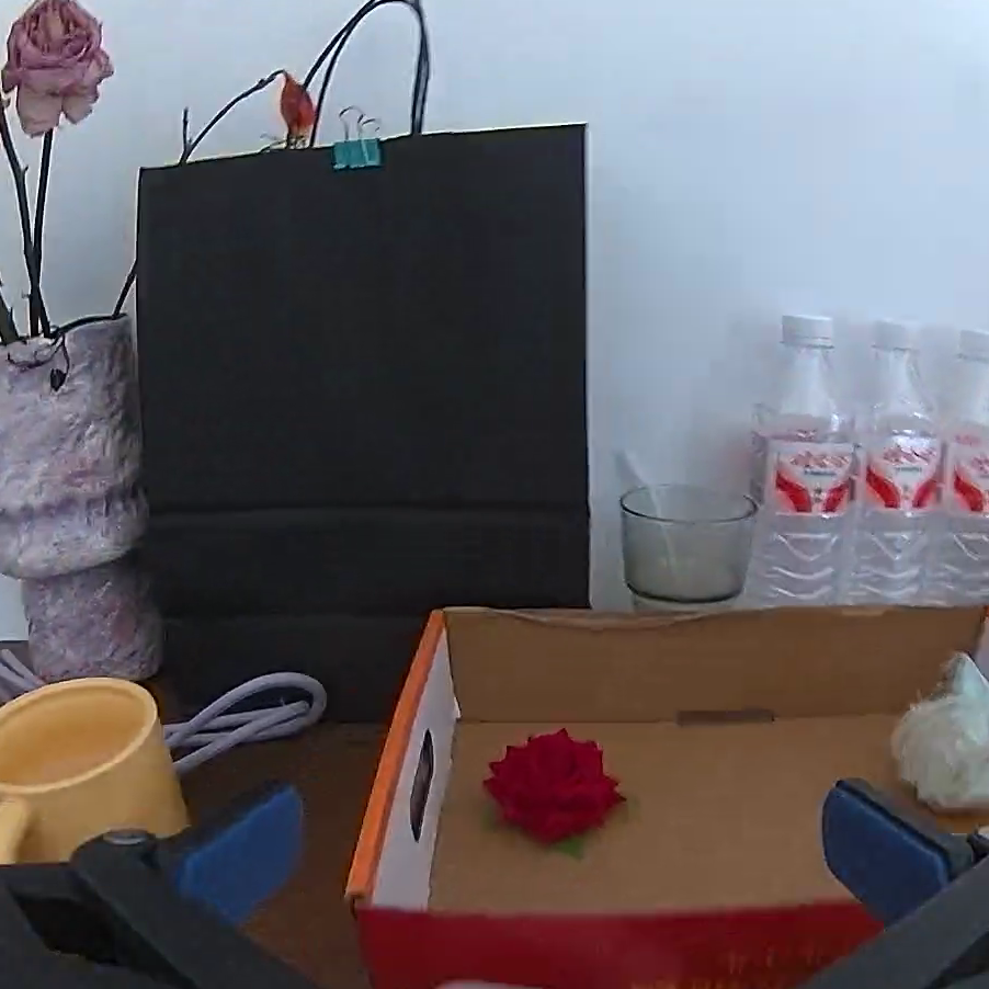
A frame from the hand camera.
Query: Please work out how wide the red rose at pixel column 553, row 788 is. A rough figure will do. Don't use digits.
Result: five centimetres
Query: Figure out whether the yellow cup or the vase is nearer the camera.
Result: the yellow cup
